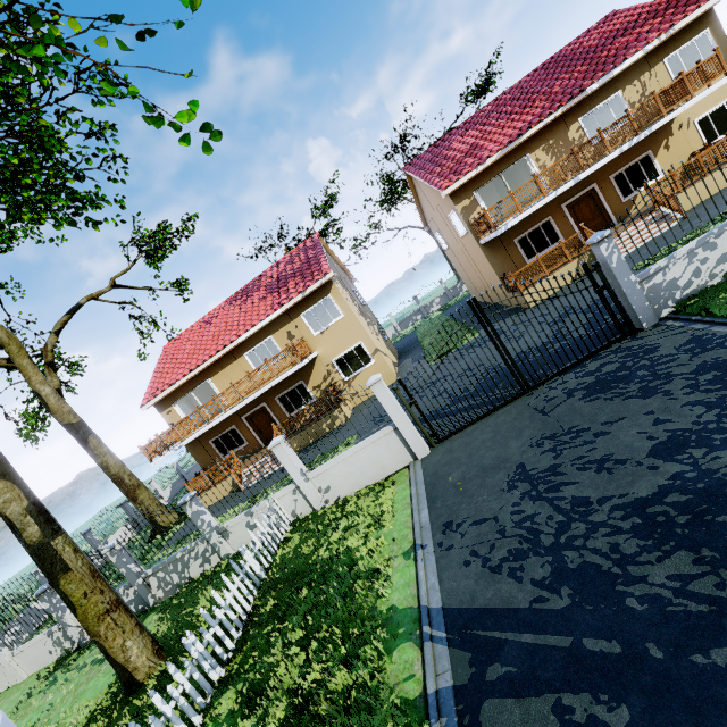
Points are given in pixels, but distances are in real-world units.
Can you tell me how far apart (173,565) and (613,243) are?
49.4ft

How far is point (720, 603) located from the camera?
3.37 m

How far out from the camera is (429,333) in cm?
2719

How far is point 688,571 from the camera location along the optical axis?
3.74 metres

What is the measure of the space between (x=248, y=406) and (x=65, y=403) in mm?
9673

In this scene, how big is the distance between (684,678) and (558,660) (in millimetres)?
1051

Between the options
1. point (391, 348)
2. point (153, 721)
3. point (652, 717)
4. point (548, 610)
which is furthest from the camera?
point (391, 348)

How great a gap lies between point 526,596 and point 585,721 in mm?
1366

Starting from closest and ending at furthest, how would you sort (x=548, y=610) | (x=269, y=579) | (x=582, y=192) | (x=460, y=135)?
1. (x=548, y=610)
2. (x=269, y=579)
3. (x=582, y=192)
4. (x=460, y=135)

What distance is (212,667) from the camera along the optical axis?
629cm

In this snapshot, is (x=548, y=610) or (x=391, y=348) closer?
(x=548, y=610)

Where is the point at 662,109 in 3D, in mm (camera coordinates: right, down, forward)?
(11483, -9740, 13945)

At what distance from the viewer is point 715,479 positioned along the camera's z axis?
14.5 ft

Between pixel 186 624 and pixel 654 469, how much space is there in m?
10.2

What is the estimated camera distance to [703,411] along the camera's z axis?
545 cm

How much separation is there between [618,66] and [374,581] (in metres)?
22.0

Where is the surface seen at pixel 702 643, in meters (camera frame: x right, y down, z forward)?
(2.99, 2.47, 3.21)

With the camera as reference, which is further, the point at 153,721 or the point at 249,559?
the point at 249,559

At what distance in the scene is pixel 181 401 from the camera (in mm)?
23688

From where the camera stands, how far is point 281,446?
33.0ft

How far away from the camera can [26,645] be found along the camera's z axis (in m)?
12.5

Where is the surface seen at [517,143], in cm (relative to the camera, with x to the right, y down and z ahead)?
(705, -1006, 1664)

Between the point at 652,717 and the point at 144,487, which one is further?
the point at 144,487
